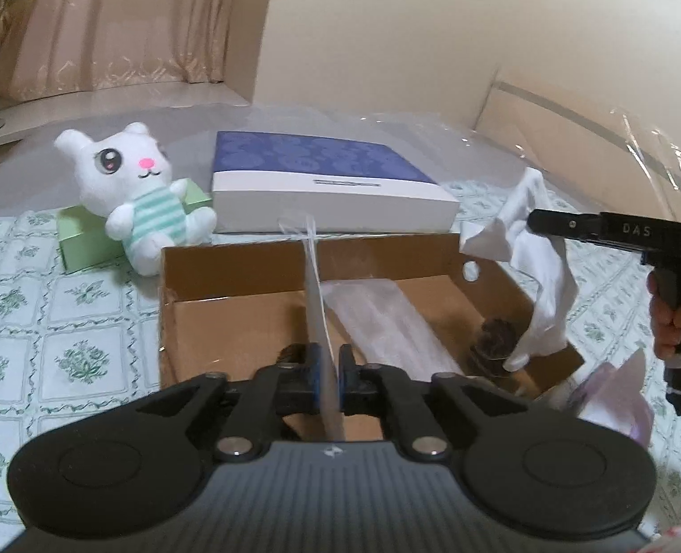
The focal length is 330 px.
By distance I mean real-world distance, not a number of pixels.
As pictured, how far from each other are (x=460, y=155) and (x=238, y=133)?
2.382 ft

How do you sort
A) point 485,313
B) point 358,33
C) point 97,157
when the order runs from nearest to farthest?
point 97,157 → point 485,313 → point 358,33

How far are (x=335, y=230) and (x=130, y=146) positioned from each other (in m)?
0.27

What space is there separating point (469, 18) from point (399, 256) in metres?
1.56

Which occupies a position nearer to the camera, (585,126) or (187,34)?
(585,126)

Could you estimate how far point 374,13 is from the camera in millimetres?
998

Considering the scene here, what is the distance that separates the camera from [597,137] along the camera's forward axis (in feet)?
3.44

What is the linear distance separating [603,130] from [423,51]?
34.97 inches

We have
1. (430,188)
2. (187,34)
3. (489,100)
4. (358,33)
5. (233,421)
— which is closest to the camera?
(233,421)

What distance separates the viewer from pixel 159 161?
0.29 meters

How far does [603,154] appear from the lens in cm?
104.4

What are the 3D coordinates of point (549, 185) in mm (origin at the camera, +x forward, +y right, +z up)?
(1082, 819, 352)

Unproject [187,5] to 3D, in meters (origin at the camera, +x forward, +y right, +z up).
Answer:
(1.132, -0.771, 1.385)

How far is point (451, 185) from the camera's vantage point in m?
0.71

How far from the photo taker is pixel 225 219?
1.239 ft

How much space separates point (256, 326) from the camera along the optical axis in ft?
0.93

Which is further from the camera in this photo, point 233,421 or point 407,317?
point 407,317

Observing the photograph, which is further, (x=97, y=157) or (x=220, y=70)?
(x=220, y=70)

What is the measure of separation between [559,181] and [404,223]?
4.015ft

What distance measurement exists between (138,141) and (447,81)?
1530mm

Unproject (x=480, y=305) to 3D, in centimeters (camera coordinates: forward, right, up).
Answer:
(36.8, 16.5, -3.4)

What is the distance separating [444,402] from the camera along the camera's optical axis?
8.1cm

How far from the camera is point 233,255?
276 millimetres
